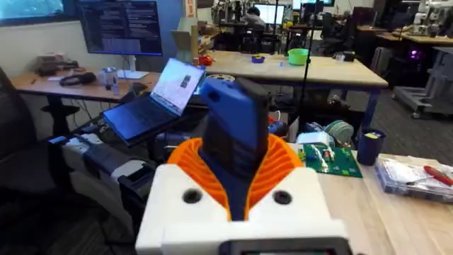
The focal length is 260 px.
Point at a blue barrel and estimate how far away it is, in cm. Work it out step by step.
Location: (373, 135)
Edge pixels: (363, 164), (375, 129)
Span in pixels = sqrt((375 - 363)^2 + (164 - 129)^2) = 37 px
Physical span ≈ 11.6 cm
Distance from the camera = focal length * physical span / span in pixels = 260 * 11.6 / 37 = 81.5 cm
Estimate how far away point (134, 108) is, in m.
1.175
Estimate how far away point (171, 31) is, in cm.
228.8
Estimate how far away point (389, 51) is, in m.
4.178
